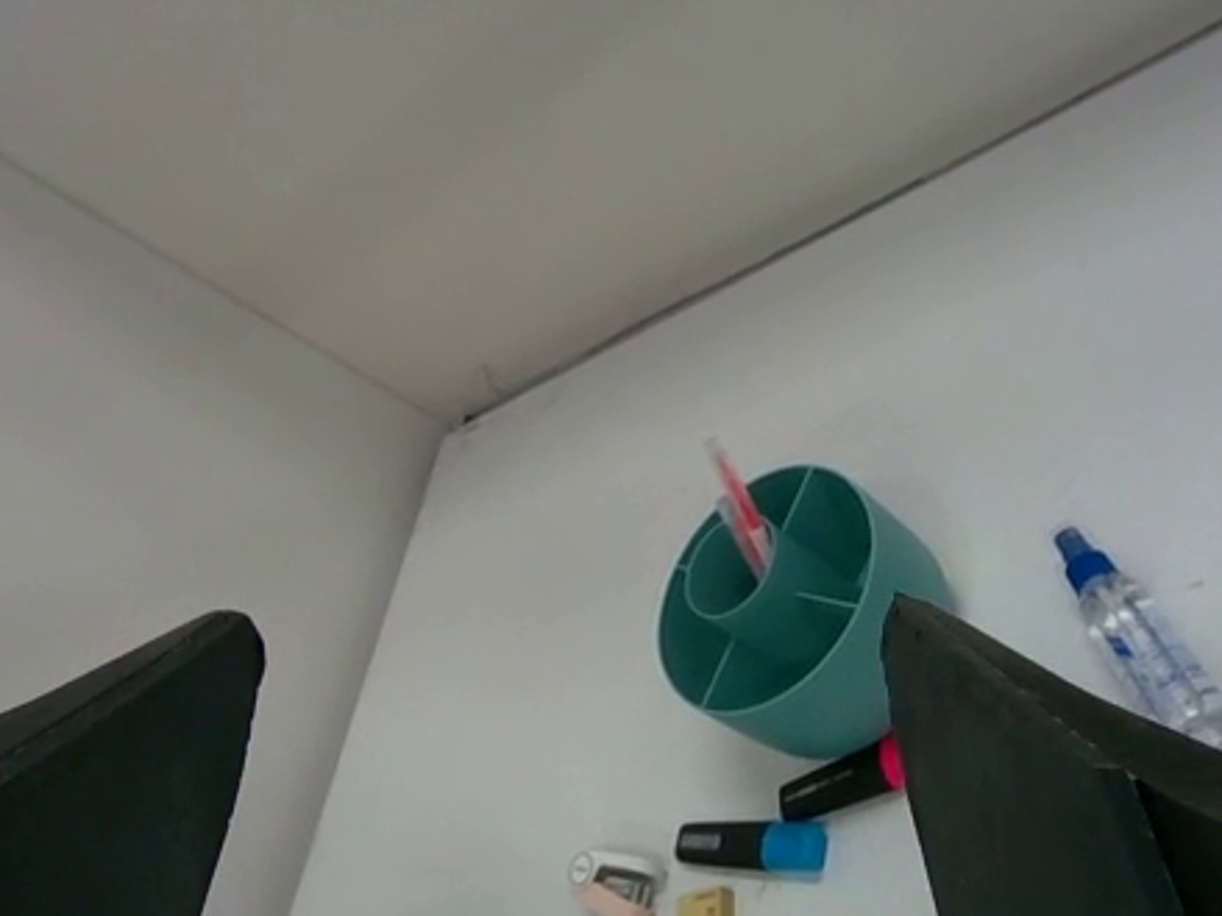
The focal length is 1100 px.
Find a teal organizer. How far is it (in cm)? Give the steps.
Location: (772, 655)
Edges: (739, 731), (862, 490)
Span in pixels = sqrt((862 - 739)**2 + (731 - 490)**2) = 271 px
Real span ~ 14.4 cm
Depth = focal length * real span / span in pixels = 1100 * 14.4 / 271 = 58.5 cm
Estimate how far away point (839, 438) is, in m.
0.748
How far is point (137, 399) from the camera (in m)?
1.051
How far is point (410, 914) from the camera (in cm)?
83.3
